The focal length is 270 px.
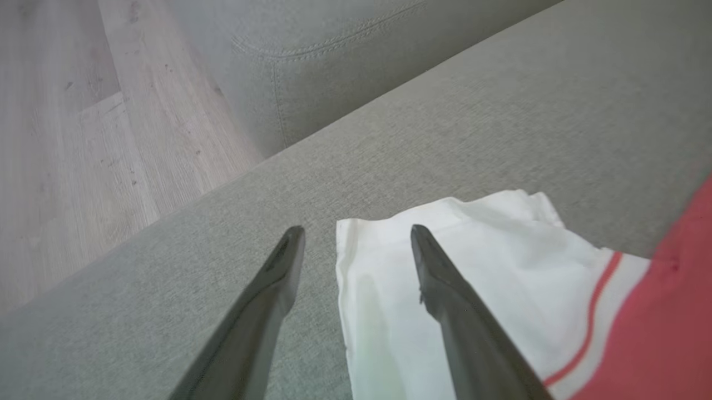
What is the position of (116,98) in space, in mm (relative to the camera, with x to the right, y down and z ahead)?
(-665, -317, 725)

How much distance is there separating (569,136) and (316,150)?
16.5cm

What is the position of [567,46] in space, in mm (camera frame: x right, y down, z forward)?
(170, -133, 210)

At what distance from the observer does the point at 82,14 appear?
2.941 ft

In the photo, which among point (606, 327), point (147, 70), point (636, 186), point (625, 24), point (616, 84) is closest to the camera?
point (606, 327)

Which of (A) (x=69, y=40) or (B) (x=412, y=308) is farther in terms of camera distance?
(A) (x=69, y=40)

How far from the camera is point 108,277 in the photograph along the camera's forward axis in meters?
0.17

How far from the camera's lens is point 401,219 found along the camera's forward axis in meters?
0.15

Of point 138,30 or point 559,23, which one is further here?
point 138,30

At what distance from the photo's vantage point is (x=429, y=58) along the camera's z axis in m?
0.33

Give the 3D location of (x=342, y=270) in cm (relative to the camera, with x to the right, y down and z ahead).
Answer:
(-0.7, 3.1, 14.1)

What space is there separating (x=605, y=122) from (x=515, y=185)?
81mm

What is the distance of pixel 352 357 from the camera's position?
125 millimetres

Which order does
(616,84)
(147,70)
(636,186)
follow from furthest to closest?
(147,70) > (616,84) > (636,186)

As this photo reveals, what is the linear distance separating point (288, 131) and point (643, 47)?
0.34 m

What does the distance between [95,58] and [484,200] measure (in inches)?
46.92

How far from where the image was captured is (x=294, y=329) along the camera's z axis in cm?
13.3

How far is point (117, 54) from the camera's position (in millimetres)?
797

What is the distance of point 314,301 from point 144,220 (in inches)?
24.27

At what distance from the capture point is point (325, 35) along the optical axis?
27.8 cm

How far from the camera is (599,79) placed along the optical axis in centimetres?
18.6

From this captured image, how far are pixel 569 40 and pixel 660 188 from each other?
0.14 metres

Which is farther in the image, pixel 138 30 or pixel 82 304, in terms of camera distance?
pixel 138 30
